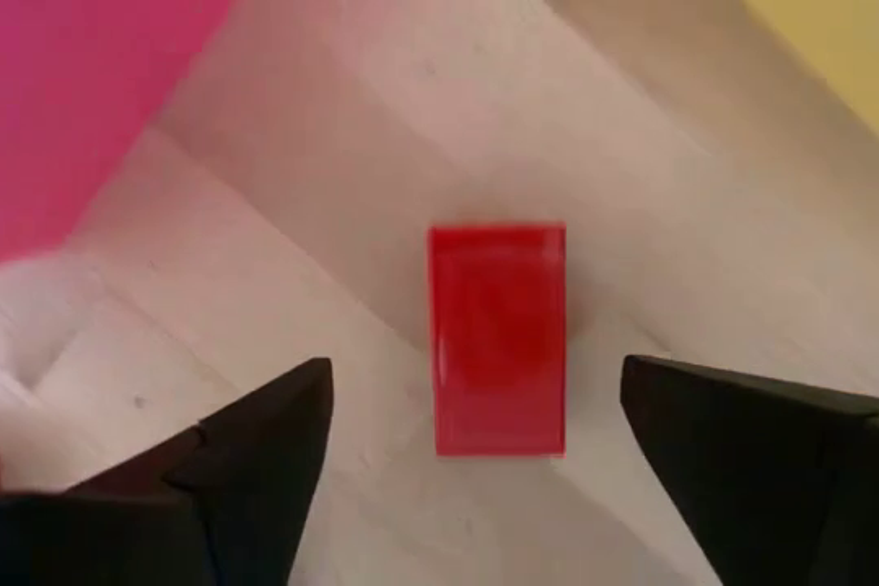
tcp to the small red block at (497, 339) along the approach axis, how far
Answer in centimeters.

2.6 centimeters

